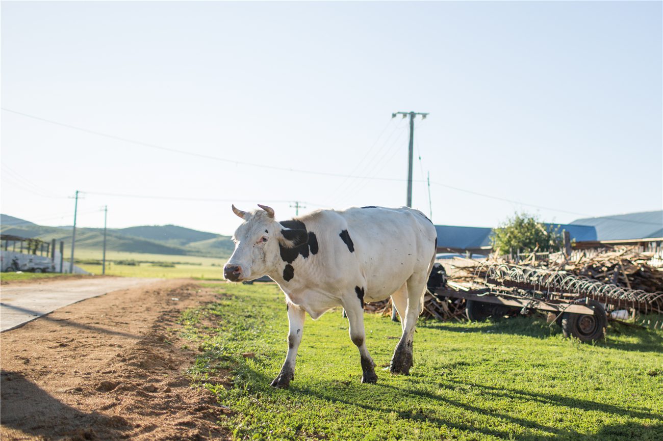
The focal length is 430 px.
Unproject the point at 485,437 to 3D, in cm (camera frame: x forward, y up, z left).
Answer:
(414, -210, -149)

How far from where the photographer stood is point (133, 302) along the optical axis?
13.7m

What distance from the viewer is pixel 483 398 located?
536 cm

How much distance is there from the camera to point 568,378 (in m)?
6.46

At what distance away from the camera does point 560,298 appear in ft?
34.4

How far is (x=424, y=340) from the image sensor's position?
32.3ft

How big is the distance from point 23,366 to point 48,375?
0.56 meters

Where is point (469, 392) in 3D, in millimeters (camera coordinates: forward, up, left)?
(5547, -2240, -1797)

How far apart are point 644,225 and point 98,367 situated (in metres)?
40.3

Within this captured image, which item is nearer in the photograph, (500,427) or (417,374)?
(500,427)

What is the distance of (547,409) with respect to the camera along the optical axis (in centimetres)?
498

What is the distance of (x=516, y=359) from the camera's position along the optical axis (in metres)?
7.65

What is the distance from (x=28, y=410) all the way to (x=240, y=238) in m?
2.66

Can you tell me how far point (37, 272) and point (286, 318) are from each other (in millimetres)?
35257

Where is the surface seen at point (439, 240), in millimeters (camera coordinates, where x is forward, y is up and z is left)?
(39156, -1799, -9928)

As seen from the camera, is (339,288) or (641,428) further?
(339,288)

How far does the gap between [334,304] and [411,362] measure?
5.67ft

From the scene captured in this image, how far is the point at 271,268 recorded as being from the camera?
18.5 feet

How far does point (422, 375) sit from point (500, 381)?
111 centimetres

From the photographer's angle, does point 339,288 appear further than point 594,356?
No

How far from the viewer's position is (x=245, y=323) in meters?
11.4

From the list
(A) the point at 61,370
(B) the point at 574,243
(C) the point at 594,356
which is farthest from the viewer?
(B) the point at 574,243

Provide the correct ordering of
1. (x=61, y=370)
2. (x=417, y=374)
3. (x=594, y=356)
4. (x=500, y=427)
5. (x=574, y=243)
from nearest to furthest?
(x=500, y=427) → (x=61, y=370) → (x=417, y=374) → (x=594, y=356) → (x=574, y=243)
